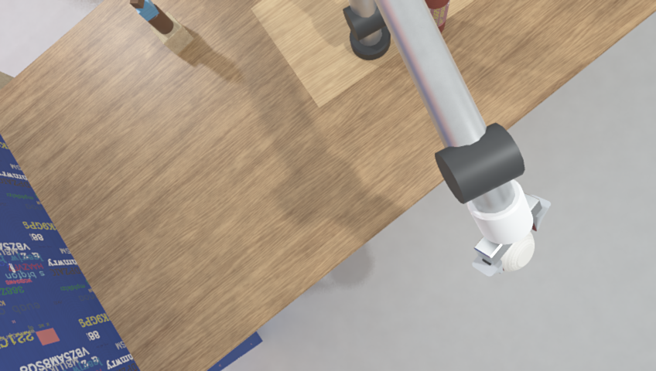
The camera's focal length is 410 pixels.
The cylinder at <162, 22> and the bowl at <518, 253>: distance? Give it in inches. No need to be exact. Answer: 35
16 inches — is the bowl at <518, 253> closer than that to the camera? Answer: No
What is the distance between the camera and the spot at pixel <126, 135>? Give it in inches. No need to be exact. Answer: 41
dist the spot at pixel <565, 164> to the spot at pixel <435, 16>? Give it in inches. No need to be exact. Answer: 37
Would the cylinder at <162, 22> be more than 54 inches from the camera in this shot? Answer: No
